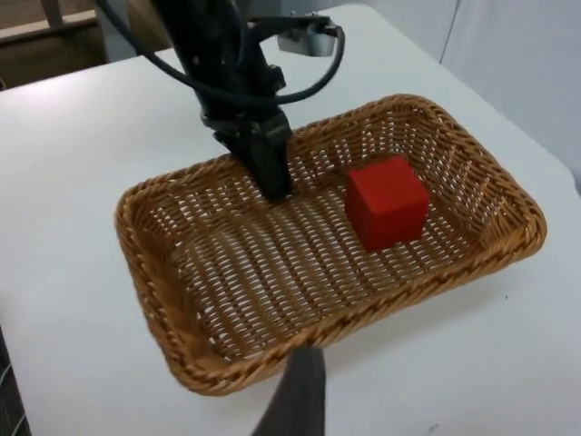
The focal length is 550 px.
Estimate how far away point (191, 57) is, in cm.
41.4
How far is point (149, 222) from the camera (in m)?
0.532
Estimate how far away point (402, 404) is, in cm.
51.7
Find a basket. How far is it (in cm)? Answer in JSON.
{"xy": [245, 279], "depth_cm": 55.2}
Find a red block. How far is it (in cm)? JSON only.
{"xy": [386, 202], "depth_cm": 53.4}
